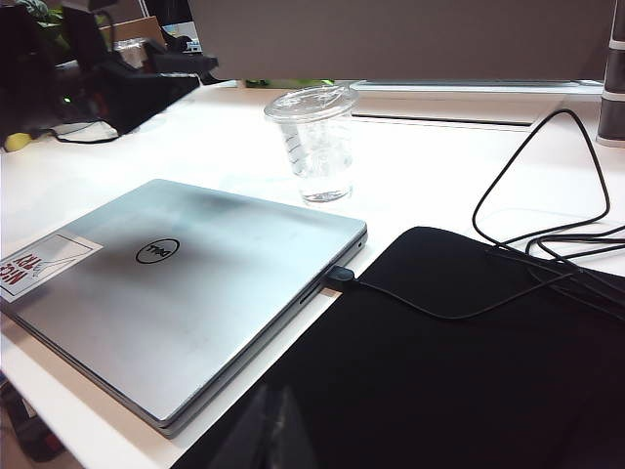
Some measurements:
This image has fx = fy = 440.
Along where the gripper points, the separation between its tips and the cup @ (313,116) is 34 centimeters.
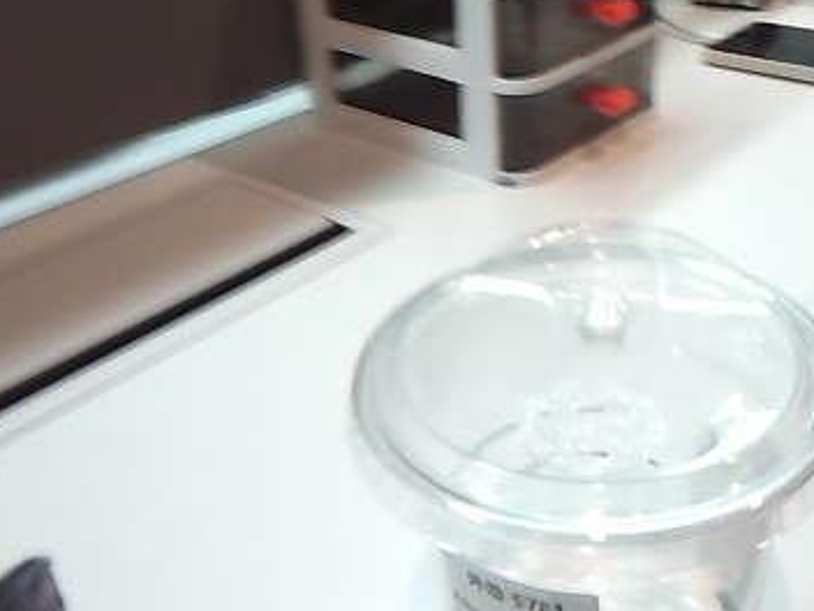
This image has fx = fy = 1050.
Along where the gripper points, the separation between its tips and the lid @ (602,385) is 9 centimeters.
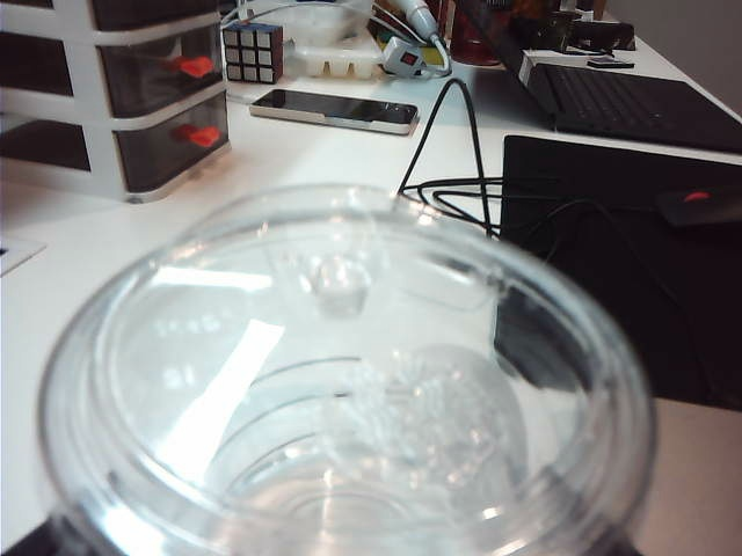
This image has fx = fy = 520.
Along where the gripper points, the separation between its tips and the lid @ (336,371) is 13 centimeters.
